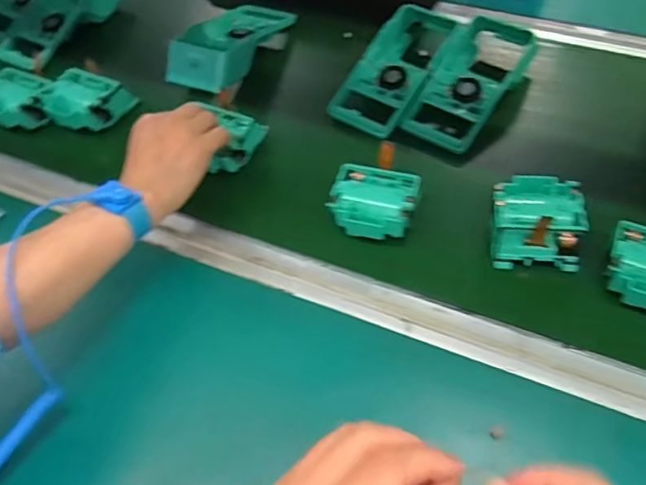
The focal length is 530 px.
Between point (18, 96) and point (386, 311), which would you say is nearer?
point (386, 311)

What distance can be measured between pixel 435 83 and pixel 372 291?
0.27 metres

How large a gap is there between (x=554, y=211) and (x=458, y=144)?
0.464 feet

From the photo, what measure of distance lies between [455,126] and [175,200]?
0.31 m

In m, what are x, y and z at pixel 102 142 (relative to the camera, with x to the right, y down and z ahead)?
(-0.263, -0.119, 0.659)

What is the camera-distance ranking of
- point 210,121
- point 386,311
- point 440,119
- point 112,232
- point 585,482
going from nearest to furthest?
point 585,482
point 112,232
point 386,311
point 210,121
point 440,119

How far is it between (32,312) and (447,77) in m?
0.47

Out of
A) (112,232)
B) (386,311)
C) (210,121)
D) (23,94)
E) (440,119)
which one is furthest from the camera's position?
(23,94)

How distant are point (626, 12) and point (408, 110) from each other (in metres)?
0.48

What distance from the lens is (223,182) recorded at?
583 mm

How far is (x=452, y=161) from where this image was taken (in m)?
0.57

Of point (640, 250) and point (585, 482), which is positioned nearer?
point (585, 482)

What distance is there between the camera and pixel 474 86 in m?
0.59

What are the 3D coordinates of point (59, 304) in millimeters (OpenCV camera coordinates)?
(-190, 45, 400)

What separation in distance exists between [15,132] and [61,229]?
0.36 meters

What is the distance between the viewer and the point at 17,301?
372 mm

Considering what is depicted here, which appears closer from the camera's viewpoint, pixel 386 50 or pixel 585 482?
pixel 585 482

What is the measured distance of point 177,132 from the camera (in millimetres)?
481

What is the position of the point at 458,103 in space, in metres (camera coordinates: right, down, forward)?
(0.151, -0.154, 0.585)

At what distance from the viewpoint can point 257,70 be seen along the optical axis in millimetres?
689

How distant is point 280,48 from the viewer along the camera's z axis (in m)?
0.72

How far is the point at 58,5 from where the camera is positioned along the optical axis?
2.625 ft

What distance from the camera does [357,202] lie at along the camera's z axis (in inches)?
19.39
